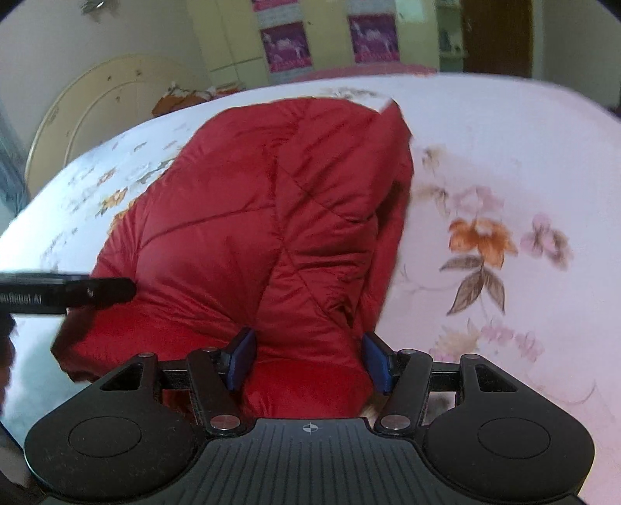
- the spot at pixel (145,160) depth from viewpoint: 449 millimeters.
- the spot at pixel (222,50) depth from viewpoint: 1818 millimeters.
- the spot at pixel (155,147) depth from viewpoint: 490 millimeters.
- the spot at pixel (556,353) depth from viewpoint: 134 millimeters.
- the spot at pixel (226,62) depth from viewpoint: 1904 millimeters.
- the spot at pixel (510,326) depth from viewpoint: 154 millimeters.
